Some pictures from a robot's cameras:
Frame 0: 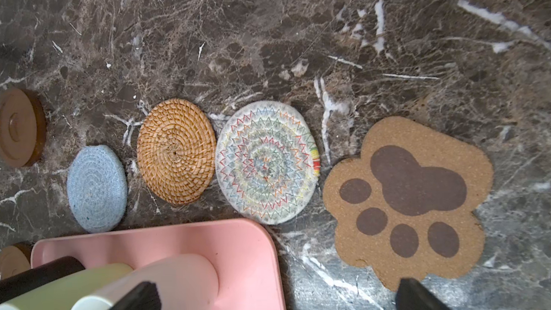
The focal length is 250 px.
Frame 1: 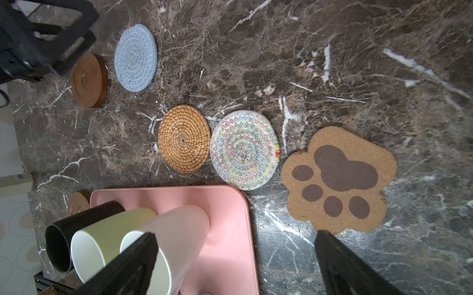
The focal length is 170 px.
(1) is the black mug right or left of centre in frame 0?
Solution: left
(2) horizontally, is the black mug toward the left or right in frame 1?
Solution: left
